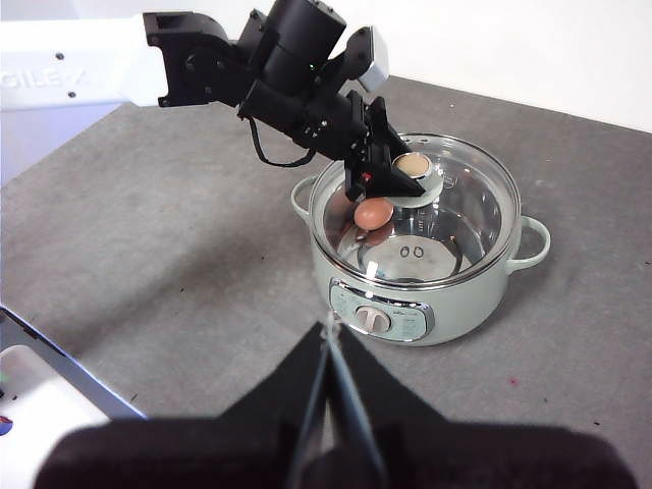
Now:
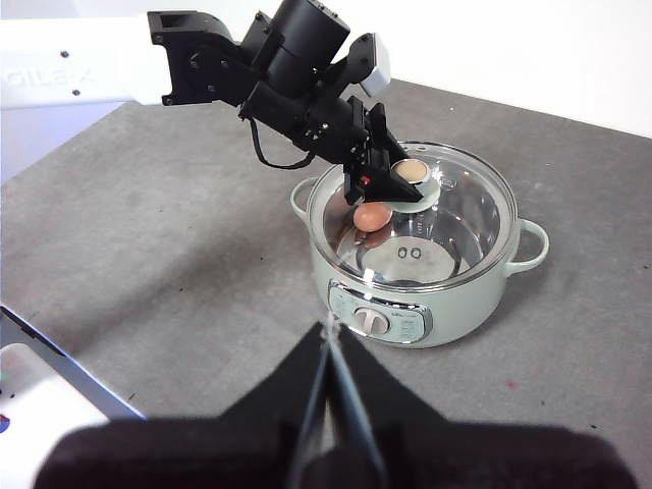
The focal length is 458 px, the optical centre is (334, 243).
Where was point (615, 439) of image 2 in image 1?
[619, 436]
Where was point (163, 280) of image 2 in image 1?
[164, 280]
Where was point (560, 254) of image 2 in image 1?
[562, 250]
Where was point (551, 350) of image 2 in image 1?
[554, 348]
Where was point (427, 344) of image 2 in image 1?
[428, 342]
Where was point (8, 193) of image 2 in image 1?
[8, 194]
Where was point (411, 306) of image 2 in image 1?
[412, 304]
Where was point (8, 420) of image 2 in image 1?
[11, 422]
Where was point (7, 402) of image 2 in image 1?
[9, 404]
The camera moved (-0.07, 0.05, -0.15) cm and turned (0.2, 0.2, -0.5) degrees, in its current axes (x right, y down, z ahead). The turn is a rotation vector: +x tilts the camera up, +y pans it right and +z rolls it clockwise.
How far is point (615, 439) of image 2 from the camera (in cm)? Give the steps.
In image 1: (619, 436)
Lens distortion: small
Without the rotation = (619, 436) rotated by (-0.2, -0.2, 0.5) degrees = (616, 440)
Shift in x = 616 - 615 = 1 px, too small to triangulate
Estimated depth ≈ 47.1 cm
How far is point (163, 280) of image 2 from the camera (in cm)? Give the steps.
In image 1: (164, 280)
Lens distortion: small
Without the rotation = (164, 280) rotated by (-0.2, -0.2, 0.5) degrees = (162, 280)
Shift in x = 162 - 163 = -1 px, too small to triangulate
Estimated depth ≈ 67.0 cm
